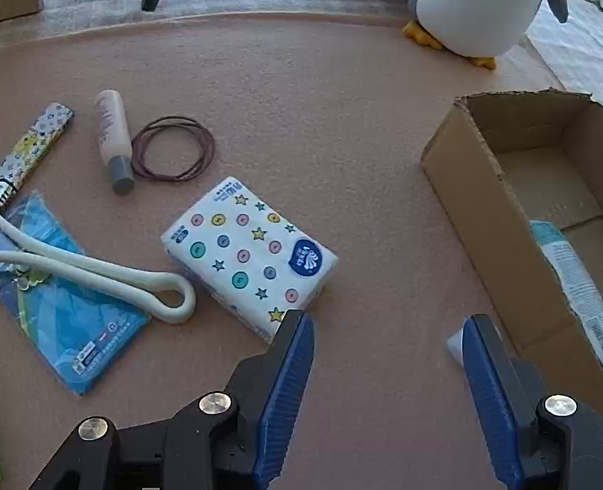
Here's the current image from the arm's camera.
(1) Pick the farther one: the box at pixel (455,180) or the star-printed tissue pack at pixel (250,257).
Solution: The box.
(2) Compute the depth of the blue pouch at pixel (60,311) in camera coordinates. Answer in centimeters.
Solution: 19.6 centimeters.
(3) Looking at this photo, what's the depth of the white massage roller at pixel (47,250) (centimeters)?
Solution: 19.2 centimeters.
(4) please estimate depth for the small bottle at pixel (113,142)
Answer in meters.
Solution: 0.233 meters.
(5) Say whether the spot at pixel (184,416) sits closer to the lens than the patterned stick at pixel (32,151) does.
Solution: Yes.
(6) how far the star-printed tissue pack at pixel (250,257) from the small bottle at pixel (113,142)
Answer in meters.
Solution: 0.113 meters.
